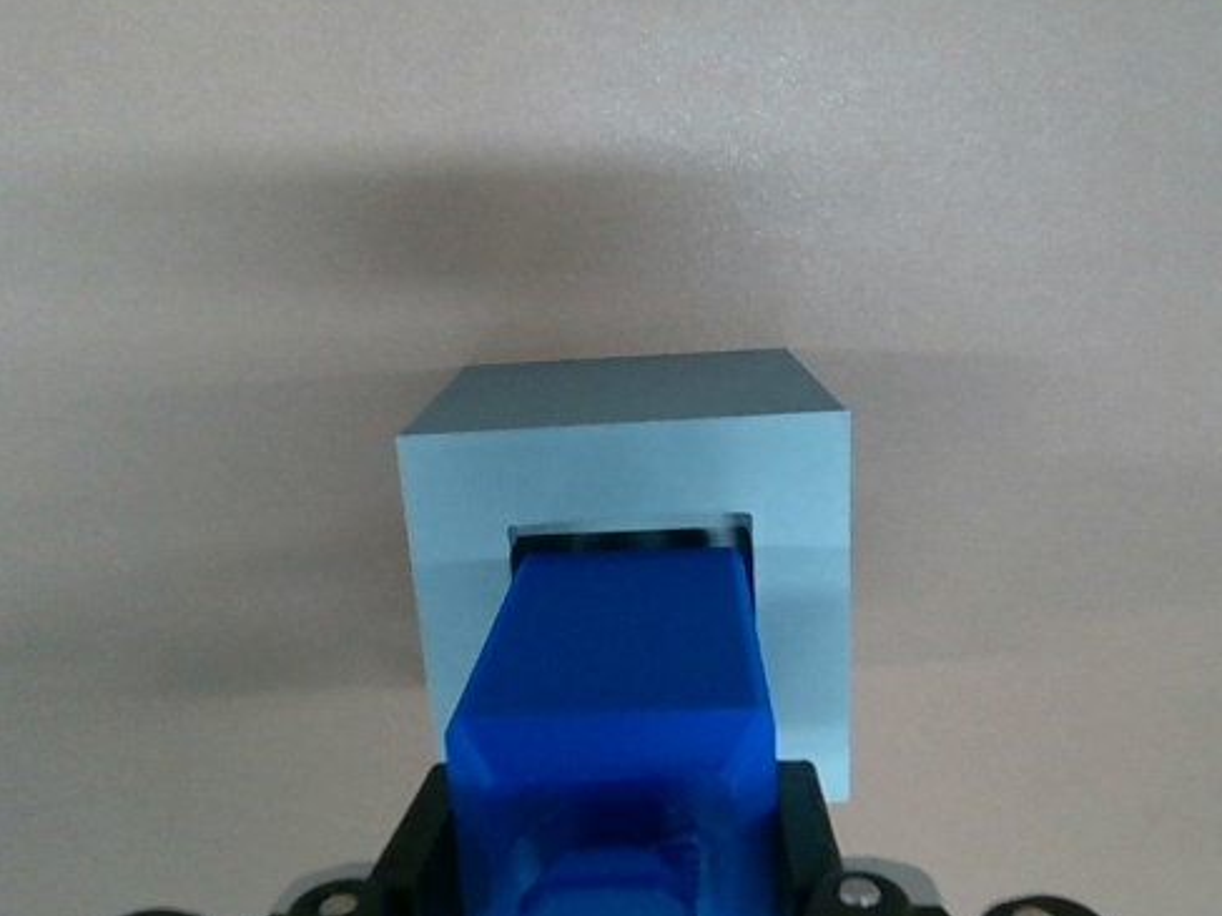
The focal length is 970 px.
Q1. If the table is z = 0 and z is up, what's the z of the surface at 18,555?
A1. Its height is 0 cm.

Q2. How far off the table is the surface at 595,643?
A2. Its height is 13 cm.

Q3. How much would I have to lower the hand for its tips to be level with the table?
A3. The drop is 13 cm.

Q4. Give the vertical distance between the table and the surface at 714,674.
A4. It's 14 cm up.

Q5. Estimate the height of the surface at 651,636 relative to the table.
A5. Its height is 12 cm.

